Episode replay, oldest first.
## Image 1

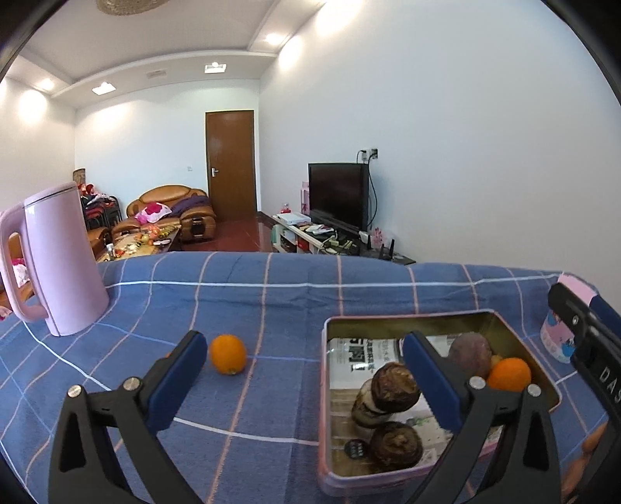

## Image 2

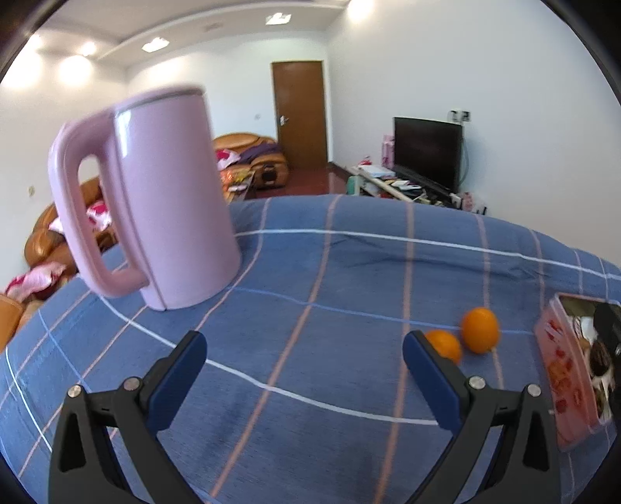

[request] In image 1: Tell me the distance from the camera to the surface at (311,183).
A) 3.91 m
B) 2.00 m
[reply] B
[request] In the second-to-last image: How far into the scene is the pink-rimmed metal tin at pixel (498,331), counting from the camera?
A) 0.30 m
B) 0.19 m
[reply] B
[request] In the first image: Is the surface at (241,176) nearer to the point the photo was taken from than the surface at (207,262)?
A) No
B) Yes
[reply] A
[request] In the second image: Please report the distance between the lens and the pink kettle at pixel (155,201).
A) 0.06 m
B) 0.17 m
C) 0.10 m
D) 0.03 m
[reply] B
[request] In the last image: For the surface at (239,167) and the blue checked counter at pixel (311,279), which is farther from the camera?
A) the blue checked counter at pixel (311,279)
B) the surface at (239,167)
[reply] B
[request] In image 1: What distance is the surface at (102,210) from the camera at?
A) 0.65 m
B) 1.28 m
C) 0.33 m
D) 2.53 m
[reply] D
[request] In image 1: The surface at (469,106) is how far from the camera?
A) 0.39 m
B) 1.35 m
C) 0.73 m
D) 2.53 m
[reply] C
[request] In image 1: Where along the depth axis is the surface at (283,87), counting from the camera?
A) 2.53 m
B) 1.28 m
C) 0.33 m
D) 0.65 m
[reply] A
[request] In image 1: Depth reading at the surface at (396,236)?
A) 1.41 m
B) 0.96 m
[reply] A
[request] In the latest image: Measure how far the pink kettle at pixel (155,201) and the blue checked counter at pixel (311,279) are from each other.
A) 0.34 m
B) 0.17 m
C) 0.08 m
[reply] B
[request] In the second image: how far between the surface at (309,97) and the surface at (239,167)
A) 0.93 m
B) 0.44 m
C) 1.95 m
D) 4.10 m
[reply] C
